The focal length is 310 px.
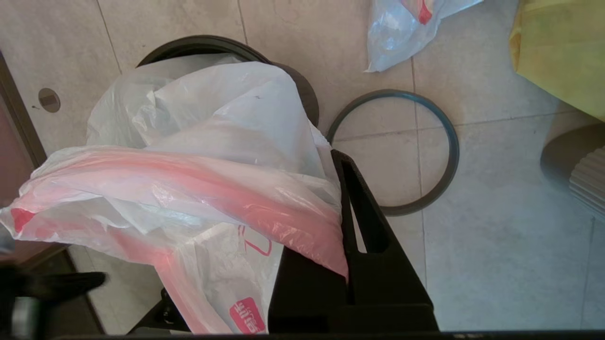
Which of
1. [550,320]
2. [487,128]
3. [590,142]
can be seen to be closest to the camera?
[590,142]

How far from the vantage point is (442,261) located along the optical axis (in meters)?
0.657

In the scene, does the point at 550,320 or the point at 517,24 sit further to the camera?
the point at 550,320

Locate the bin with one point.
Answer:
(189, 43)

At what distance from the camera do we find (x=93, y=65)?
0.674 meters

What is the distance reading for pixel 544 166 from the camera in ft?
1.790

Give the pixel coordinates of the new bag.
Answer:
(227,189)

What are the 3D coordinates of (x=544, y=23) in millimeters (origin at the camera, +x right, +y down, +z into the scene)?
(346, -212, 430)

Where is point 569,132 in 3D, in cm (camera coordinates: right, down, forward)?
(46.8, -6.8, 52.6)

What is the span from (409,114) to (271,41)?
0.986 ft

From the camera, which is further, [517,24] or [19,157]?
[19,157]

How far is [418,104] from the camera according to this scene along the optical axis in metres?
0.569

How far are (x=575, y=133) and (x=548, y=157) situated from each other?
0.054 meters

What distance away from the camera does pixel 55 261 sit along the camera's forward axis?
0.825 meters

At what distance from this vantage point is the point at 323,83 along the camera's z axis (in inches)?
23.38

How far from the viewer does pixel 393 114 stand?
0.584m

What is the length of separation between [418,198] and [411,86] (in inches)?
8.90

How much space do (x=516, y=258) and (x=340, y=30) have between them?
0.582 metres

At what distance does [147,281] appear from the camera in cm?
85.8
